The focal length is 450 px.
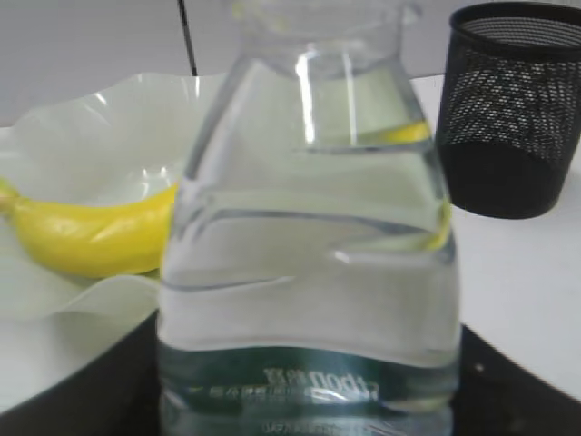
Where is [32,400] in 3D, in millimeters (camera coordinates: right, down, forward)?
(-40, 31, 70)

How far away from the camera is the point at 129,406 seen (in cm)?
7.3

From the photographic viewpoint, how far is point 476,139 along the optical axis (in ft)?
0.800

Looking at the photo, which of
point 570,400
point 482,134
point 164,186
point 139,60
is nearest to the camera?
point 570,400

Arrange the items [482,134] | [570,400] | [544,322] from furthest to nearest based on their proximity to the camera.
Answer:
[482,134] → [544,322] → [570,400]

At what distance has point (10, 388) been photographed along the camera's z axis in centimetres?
18.5

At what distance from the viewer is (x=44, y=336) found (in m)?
0.206

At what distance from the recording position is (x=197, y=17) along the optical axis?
0.364m

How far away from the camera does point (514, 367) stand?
3.19 inches

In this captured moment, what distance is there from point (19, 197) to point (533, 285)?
0.250 m

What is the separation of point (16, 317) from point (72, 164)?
9.5cm

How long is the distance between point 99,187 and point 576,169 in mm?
307

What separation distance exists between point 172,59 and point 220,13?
5.5 centimetres

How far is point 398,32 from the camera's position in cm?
40.6

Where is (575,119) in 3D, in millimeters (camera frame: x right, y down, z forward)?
(142, -41, 225)

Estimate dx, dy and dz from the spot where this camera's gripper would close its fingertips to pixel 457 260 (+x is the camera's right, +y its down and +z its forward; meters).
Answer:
(0.084, -0.005, 0.114)

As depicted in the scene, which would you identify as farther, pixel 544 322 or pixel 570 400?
pixel 544 322

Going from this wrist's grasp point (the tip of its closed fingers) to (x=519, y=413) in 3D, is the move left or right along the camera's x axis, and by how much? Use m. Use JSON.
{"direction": "right", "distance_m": 0.031}

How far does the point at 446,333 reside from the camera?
0.304ft

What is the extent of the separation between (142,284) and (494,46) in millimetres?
191

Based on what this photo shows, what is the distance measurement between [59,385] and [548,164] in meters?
0.246

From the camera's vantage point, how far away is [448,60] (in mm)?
249

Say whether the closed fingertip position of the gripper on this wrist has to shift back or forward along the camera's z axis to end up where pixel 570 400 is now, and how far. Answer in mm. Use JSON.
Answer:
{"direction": "back", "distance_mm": 49}

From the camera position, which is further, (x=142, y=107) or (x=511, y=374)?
(x=142, y=107)

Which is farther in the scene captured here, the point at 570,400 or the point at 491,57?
the point at 491,57

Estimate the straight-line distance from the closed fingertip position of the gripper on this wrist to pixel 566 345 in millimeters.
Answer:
137

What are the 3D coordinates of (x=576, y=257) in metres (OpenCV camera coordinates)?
(0.147, 0.028, 0.232)
